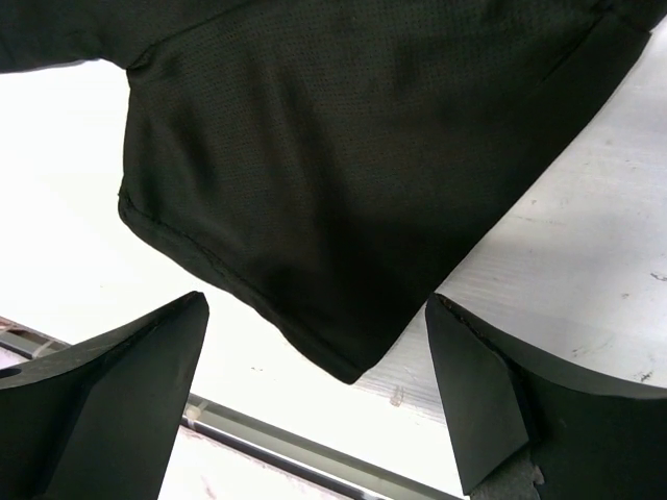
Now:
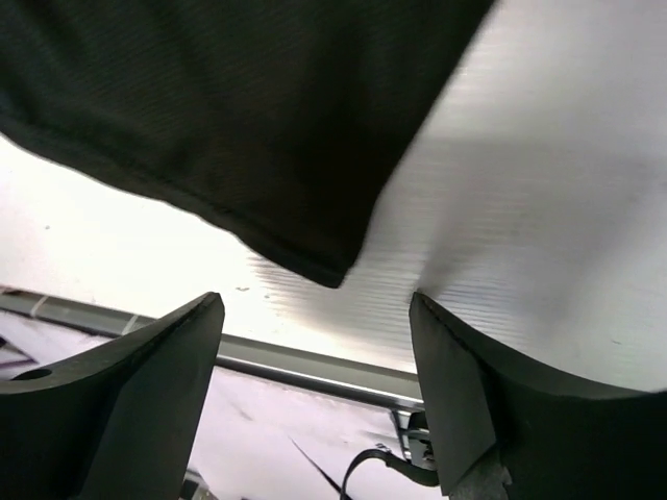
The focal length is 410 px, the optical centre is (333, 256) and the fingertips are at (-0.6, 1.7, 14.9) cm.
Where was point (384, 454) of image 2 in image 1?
out of view
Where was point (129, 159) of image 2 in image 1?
[217, 258]
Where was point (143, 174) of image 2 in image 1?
[223, 270]
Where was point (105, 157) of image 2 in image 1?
[199, 253]
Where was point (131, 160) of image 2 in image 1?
[218, 259]
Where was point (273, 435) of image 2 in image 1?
out of view
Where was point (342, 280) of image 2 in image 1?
[359, 378]
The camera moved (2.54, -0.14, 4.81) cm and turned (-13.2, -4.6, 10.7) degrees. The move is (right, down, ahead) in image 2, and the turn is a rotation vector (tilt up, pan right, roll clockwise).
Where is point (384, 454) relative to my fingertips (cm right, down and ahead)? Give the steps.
Match in image 1: out of view, so can't triangulate
Depth ≈ 23.9 cm
Right of the camera ≈ 3.0 cm
Down from the camera ≈ 11.7 cm
From the fingertips = (right, down, depth) - fingertips = (3.0, 11.7, 23.9) - (-0.6, 1.7, 14.9) = (3.6, 10.0, 9.0) cm
Between the fingers? no
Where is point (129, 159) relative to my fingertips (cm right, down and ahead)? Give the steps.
Match in image 1: (217, 258)
Lens distortion: small
Corrected for the turn = (217, 258) rotated by (13.2, 4.6, -10.7) degrees = (243, 182)
Parallax in x = 243 - 129 = 114 px
Pixels from centre = 243 - 333 = -90 px
Depth = (focal length × move right - pixels from centre × move ahead) / parallax = (410 × 2.54 - (-90) × 4.81) / 114 = (1041.4 - (-432.9)) / 114 = 1474.3 / 114 = 12.9 cm
Right of the camera = (x - centre x) × depth / focal length = (129 - 333) × 12.9 / 410 = -6.4 cm
Down from the camera = (y - centre y) × depth / focal length = (159 - 256) × 12.9 / 410 = -3.1 cm
From the fingertips = (right, down, depth) - fingertips = (-6.4, -3.1, 12.9) - (-0.6, 1.7, 14.9) = (-5.8, -4.8, -2.0) cm
Between the fingers? no
